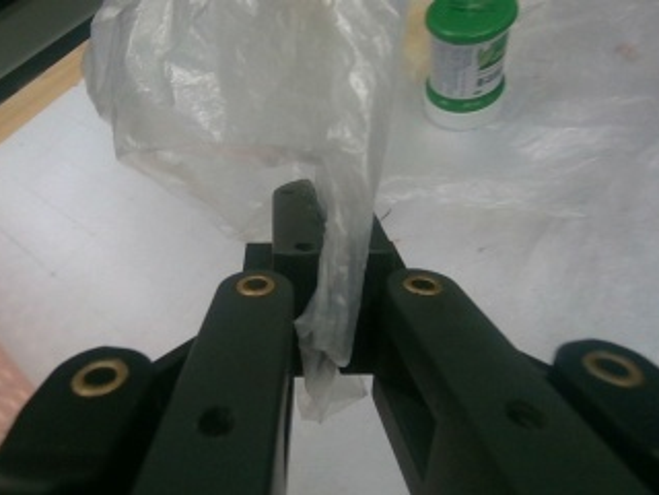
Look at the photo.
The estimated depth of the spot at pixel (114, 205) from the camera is 25.5 cm.
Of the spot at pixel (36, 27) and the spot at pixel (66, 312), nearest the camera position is the spot at pixel (66, 312).
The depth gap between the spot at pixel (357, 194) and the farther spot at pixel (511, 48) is 17.9 cm.
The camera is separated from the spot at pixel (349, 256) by 8.9 cm.
